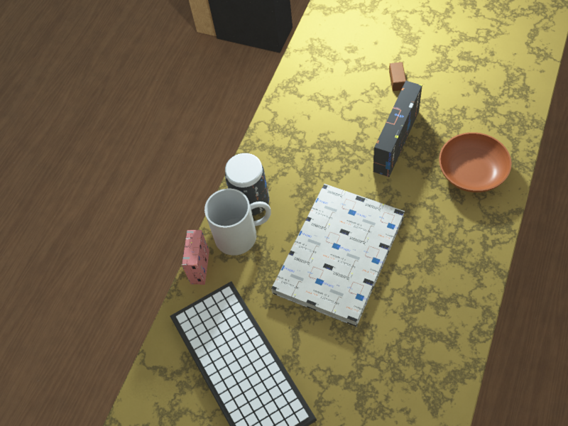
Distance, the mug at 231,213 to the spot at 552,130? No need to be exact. About 1.4 m
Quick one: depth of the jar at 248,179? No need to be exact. About 1.3 m
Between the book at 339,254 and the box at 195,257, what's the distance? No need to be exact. About 0.3 m
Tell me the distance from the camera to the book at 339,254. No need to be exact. About 1.3 m
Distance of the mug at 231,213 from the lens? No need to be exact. About 1.4 m
